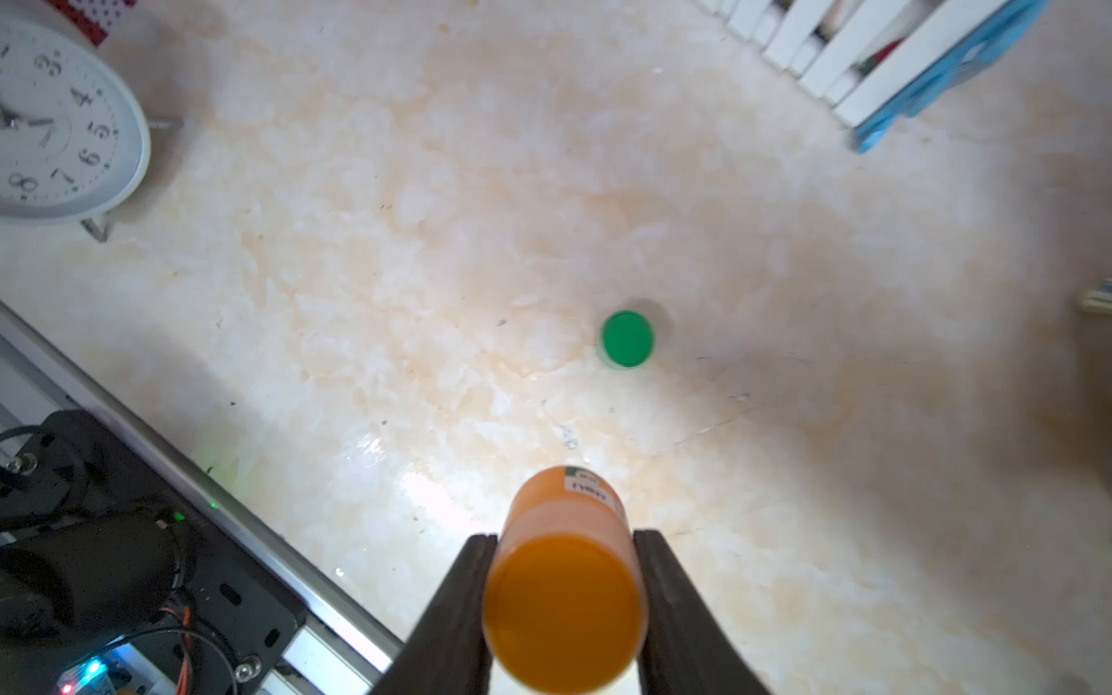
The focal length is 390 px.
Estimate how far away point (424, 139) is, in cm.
27.3
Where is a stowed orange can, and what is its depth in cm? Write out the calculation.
Location: (565, 609)
Edges: (487, 580), (642, 580)
Size in the image = 642 − 487 = 155 px
Actual size ≈ 2.9 cm
Distance from the camera = focal length × actual size / size in the image = 390 × 2.9 / 155 = 7.3 cm
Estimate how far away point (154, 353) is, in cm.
25.9
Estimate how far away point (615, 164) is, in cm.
27.3
